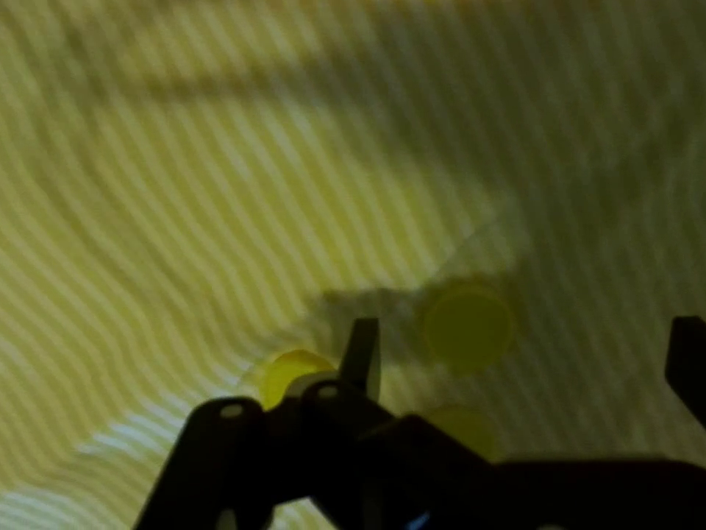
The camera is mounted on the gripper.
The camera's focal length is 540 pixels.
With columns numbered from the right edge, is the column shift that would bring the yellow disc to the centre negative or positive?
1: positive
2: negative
1
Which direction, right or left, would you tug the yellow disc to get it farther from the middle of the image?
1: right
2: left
1
